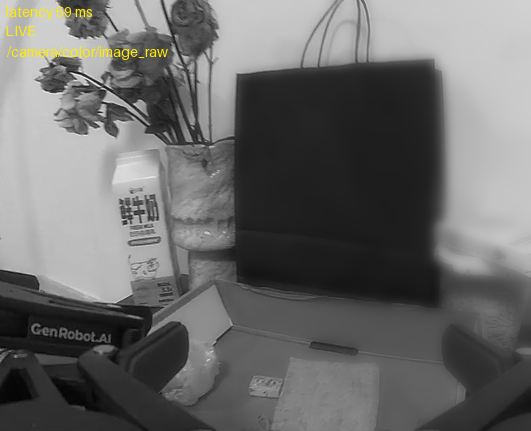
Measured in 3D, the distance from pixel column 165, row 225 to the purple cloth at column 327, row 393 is 0.332 meters.
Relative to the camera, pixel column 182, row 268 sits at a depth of 0.612 meters.
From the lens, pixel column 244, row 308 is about 0.485 meters away.
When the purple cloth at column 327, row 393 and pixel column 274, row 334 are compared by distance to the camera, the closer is the purple cloth at column 327, row 393.
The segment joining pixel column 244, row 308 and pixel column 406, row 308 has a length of 0.202 meters.
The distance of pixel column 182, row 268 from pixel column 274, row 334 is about 0.210 meters.
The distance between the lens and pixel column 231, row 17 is 0.573 meters.
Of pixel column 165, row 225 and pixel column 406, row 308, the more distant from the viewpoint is pixel column 165, row 225.
